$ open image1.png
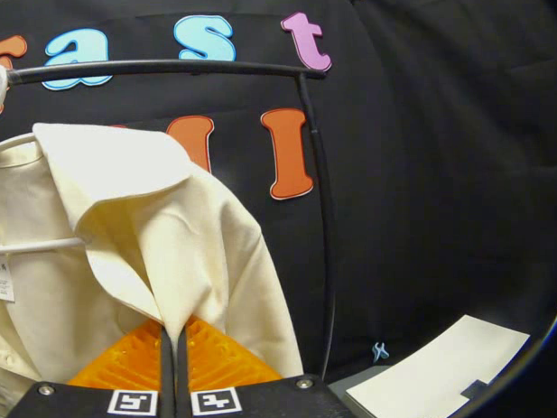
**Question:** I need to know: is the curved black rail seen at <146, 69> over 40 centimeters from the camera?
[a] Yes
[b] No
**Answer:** b

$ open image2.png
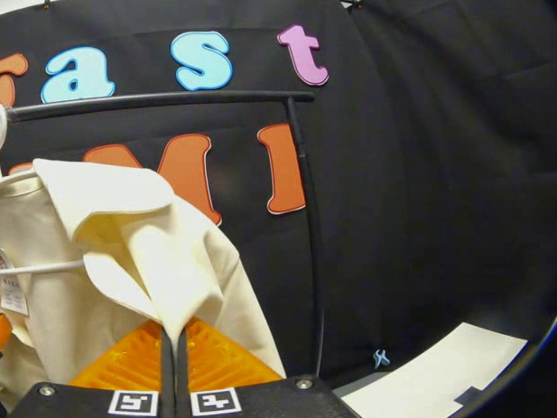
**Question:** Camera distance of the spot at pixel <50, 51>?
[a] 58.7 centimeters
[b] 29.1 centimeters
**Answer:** a

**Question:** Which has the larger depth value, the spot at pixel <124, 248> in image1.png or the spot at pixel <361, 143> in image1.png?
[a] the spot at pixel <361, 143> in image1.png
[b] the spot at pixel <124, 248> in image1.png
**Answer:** a

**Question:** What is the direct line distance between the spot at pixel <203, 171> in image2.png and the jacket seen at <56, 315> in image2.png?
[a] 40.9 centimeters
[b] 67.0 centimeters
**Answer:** b

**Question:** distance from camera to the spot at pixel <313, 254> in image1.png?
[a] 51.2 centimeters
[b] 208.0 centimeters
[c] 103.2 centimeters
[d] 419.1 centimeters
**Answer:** c

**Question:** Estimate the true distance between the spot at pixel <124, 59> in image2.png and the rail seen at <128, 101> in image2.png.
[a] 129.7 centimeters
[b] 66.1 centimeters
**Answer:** b

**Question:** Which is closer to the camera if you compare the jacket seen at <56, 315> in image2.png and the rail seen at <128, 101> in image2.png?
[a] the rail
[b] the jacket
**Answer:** b

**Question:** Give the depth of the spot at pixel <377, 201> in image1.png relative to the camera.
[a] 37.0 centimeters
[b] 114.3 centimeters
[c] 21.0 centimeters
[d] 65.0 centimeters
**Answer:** b

